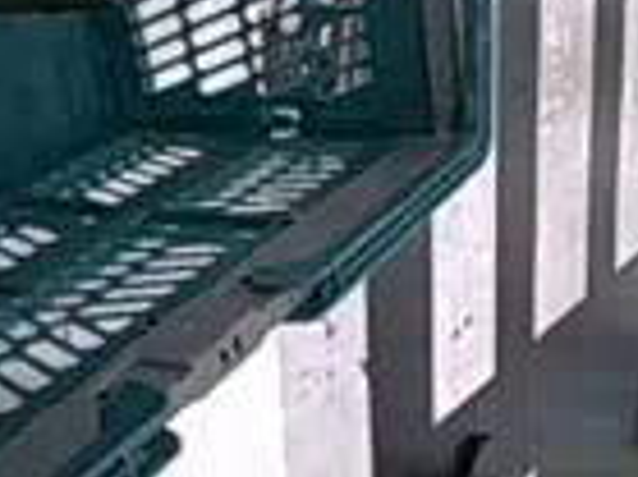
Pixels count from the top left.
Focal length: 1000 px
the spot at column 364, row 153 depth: 0.351 m.
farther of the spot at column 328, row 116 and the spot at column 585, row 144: The spot at column 585, row 144.
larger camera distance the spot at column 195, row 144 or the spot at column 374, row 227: The spot at column 195, row 144.
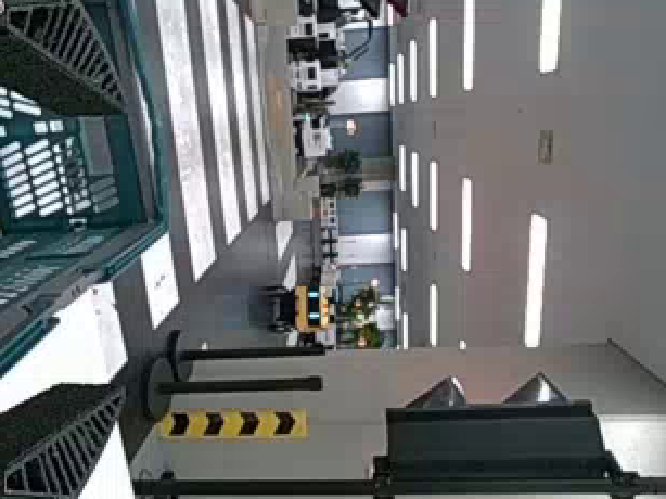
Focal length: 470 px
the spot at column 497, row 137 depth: 5.055 m.
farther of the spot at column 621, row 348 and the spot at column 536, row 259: The spot at column 536, row 259.
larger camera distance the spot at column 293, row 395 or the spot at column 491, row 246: The spot at column 491, row 246.
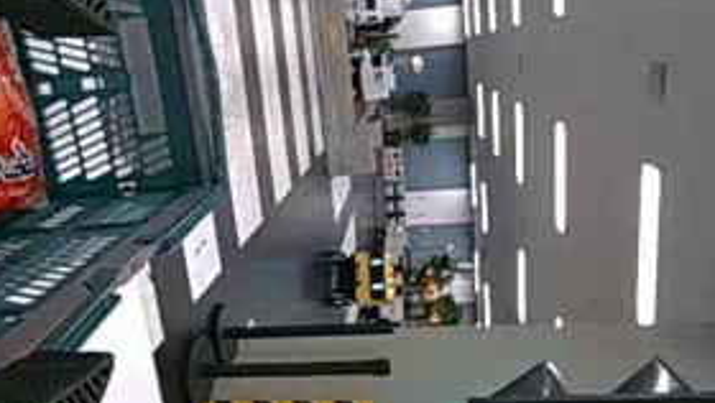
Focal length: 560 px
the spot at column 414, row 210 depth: 13.544 m.
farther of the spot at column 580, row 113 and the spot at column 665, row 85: The spot at column 580, row 113.
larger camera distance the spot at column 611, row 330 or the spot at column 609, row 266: The spot at column 609, row 266.
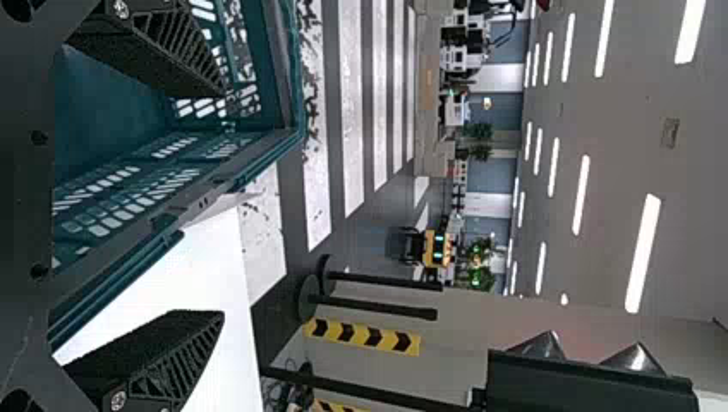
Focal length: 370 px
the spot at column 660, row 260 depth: 3.270 m.
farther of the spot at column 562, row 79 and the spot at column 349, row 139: The spot at column 562, row 79.
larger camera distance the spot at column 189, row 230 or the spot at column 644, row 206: The spot at column 644, row 206.
